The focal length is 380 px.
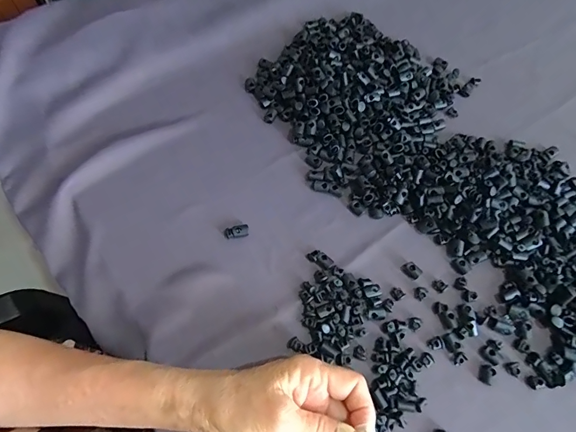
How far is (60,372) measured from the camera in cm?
26.3

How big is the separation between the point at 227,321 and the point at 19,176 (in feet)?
0.86

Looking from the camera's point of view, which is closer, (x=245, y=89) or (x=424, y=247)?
(x=424, y=247)

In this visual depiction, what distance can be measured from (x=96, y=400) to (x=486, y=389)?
0.949 feet

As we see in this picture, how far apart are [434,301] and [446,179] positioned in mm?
114

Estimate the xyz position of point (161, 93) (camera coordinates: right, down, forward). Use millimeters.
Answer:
(-135, -131, 408)

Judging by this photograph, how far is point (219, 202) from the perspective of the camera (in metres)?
0.36

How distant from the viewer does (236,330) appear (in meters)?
0.31

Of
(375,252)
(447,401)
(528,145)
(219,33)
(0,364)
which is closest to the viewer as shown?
(0,364)

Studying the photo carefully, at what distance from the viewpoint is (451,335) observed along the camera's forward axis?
313mm

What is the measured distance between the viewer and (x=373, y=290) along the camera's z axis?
0.33 metres

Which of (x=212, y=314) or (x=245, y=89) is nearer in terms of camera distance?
(x=212, y=314)

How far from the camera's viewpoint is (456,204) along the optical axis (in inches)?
13.70

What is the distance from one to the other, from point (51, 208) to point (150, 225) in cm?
9.9

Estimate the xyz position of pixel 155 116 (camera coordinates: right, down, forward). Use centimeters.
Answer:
(-13.8, -10.3, 39.6)

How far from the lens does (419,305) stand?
325 mm

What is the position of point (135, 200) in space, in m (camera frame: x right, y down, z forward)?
(-0.145, -0.015, 0.363)

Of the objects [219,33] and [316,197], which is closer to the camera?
[316,197]

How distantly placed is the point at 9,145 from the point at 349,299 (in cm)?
37.0

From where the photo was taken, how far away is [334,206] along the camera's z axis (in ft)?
1.19

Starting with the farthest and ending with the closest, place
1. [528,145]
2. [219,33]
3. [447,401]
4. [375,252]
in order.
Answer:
[219,33] → [528,145] → [375,252] → [447,401]

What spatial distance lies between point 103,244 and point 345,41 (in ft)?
1.09

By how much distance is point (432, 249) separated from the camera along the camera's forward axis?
13.65 inches
